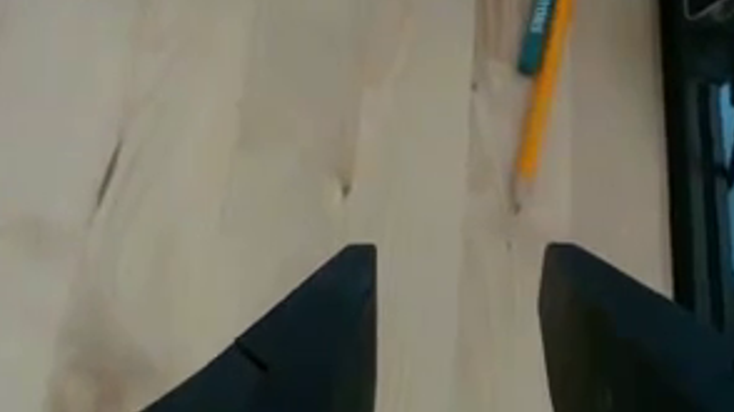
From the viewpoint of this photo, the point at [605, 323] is 8.0 centimetres away.
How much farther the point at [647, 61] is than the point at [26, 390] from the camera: 10.8 centimetres.
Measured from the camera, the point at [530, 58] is 35.6 centimetres away.
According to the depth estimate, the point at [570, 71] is 36.4 centimetres from the camera.
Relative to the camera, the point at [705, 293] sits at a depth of 34.3 centimetres.
